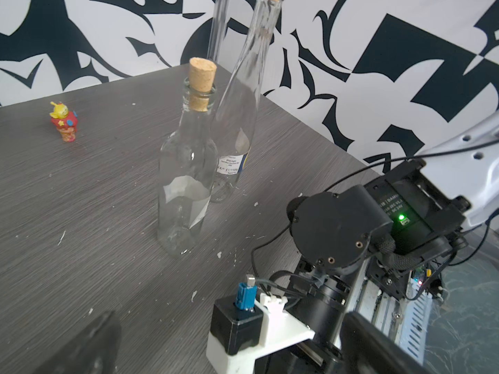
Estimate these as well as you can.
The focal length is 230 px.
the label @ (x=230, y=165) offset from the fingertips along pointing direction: 296 millimetres
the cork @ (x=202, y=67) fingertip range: 174 millimetres
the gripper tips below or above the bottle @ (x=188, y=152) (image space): below
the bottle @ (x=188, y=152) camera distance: 233 millimetres
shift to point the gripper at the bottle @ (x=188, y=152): left: 37 millimetres / up: 17 millimetres
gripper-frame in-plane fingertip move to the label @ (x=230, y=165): right: 7 millimetres / down: 44 millimetres
